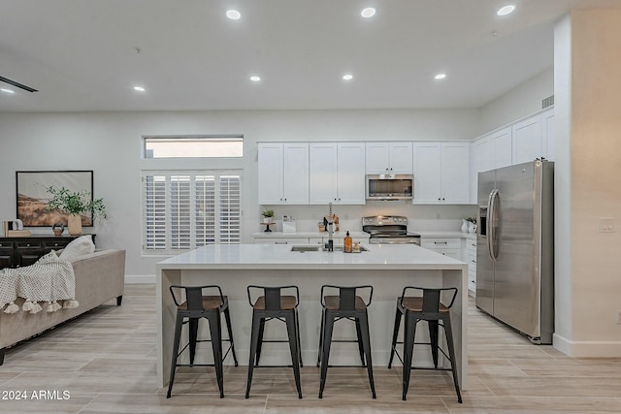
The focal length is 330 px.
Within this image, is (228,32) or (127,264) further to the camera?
(127,264)

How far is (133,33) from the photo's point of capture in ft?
10.7

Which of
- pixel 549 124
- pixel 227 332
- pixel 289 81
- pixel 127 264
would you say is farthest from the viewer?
pixel 127 264

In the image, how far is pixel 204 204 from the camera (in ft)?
19.7

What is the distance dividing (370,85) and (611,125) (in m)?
2.73

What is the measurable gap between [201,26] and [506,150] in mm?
4068

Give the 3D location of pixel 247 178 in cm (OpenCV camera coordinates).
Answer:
(-113, -51, 598)

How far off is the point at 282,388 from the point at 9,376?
2229 millimetres

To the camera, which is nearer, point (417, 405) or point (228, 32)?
point (417, 405)

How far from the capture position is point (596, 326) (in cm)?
299

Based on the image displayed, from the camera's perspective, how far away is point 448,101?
5449 millimetres

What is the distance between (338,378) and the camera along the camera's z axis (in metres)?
2.59

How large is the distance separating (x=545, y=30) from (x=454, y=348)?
10.5 feet

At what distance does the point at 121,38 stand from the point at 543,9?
403 centimetres

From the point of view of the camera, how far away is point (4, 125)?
237 inches

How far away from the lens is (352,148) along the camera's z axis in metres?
5.59

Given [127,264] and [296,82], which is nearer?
[296,82]

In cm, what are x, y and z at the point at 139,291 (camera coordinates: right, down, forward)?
(-280, 138, 540)

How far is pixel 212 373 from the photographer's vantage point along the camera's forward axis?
2.69m

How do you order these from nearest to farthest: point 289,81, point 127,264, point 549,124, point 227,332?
point 227,332
point 549,124
point 289,81
point 127,264

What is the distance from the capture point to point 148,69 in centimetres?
411

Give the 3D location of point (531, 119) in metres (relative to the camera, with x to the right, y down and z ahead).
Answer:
(2.62, -1.04, 3.92)

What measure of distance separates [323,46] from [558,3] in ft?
6.97
